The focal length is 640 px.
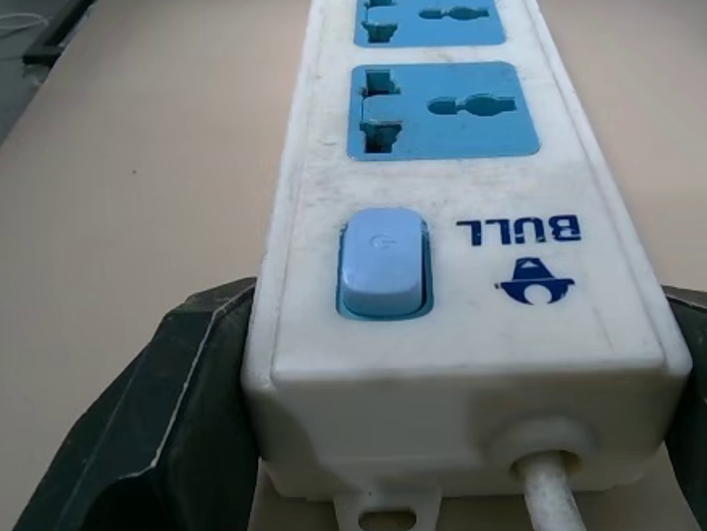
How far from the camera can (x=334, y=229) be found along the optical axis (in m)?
0.10

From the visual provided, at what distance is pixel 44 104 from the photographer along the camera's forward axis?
0.658ft

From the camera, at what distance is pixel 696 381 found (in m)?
0.08

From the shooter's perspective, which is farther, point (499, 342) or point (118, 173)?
point (118, 173)

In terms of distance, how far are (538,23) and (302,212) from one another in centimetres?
8.2

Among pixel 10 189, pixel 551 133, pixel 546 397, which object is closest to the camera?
pixel 546 397

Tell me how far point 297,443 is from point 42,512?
31 millimetres

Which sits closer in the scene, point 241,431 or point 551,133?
point 241,431

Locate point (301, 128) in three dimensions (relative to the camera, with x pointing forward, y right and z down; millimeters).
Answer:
(118, -10, -25)

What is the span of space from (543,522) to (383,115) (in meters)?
0.07

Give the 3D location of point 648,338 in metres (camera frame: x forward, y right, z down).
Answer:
(0.076, 0.036, 0.009)

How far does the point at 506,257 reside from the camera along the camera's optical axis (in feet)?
0.29

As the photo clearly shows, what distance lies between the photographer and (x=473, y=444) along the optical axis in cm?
8.4

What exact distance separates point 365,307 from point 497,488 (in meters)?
0.03

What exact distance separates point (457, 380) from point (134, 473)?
36 millimetres

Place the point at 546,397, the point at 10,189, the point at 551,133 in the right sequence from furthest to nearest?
1. the point at 10,189
2. the point at 551,133
3. the point at 546,397

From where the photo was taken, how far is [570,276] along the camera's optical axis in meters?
0.08

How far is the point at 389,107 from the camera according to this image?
0.12m

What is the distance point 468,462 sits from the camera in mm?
86

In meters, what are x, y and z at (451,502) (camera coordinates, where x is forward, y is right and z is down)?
(0.100, 0.015, 0.037)

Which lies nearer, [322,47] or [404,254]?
[404,254]

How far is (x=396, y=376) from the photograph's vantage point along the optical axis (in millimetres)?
77

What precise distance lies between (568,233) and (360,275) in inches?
1.23
